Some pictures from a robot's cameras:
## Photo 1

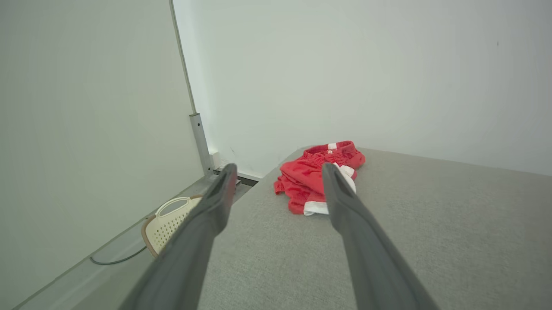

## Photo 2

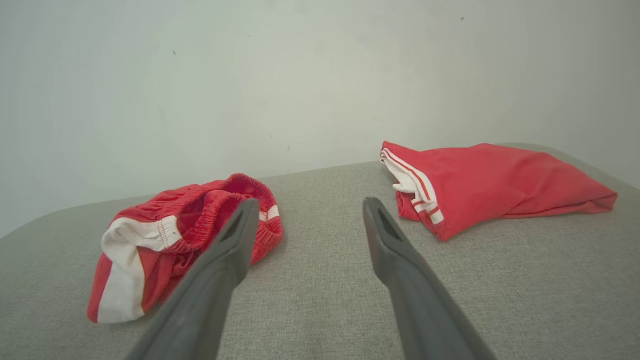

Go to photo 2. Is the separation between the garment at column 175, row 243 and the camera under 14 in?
yes
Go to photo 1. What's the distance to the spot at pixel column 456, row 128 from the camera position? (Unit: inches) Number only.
21.4
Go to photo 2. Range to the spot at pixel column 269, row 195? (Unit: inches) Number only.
12.6
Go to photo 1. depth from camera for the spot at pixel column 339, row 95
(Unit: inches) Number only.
26.0
